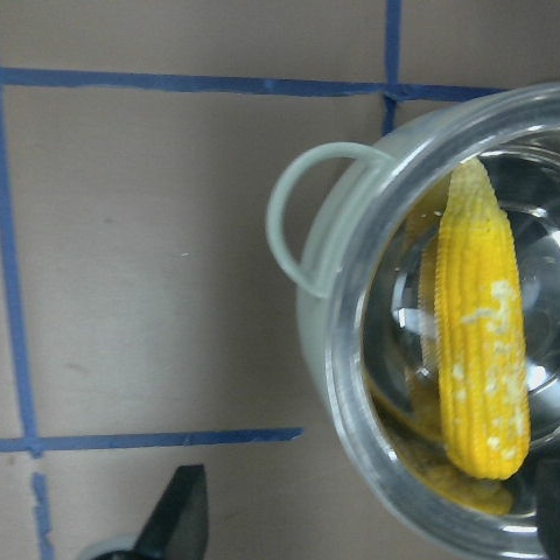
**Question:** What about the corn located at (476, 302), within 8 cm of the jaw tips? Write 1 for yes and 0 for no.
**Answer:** 0

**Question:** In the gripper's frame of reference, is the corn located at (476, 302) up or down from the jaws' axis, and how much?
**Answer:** up by 3.2 cm

